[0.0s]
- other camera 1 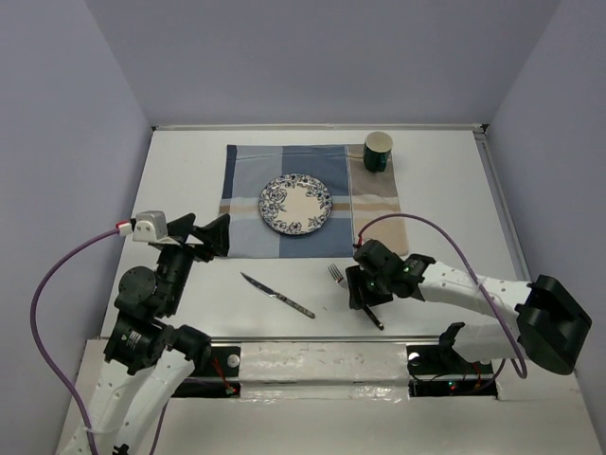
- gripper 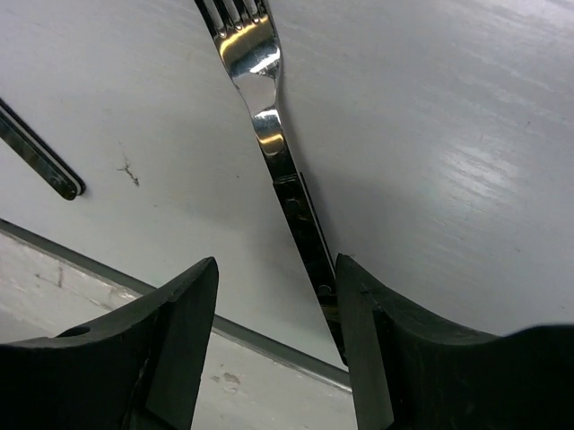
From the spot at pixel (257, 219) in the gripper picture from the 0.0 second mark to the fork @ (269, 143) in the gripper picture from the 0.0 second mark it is 1.6in.
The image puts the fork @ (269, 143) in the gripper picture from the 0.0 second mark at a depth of 5.5in.
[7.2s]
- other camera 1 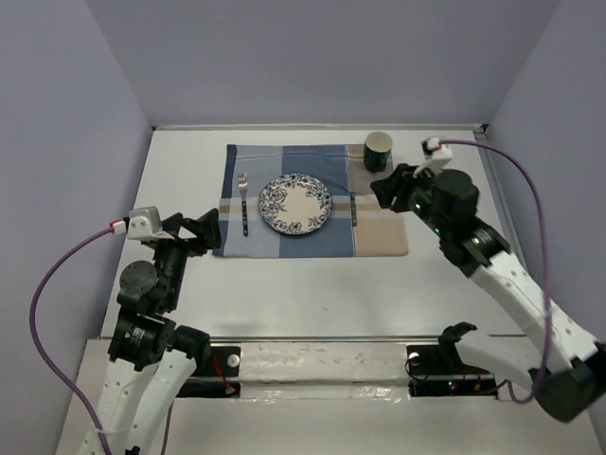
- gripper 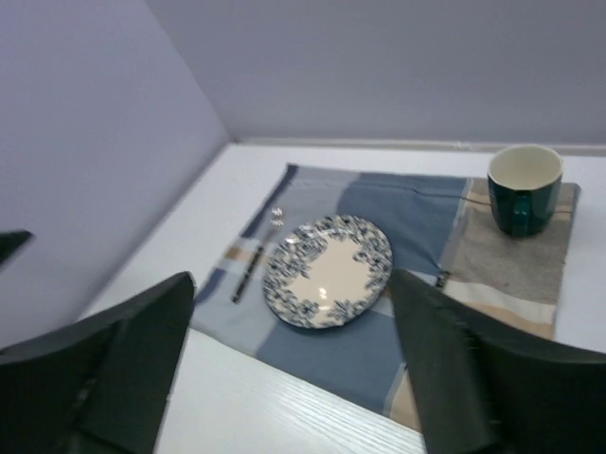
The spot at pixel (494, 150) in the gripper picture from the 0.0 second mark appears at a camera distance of 4.9in.
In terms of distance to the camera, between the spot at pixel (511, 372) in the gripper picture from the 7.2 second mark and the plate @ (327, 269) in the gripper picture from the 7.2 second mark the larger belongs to the plate @ (327, 269) in the gripper picture from the 7.2 second mark.
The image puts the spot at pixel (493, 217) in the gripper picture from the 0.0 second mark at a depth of 5.4in.
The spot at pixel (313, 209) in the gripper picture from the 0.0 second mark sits 6.1in from the camera.
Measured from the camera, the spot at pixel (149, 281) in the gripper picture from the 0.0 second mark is 8.2in away.
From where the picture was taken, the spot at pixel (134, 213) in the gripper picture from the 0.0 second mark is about 7.3in away.
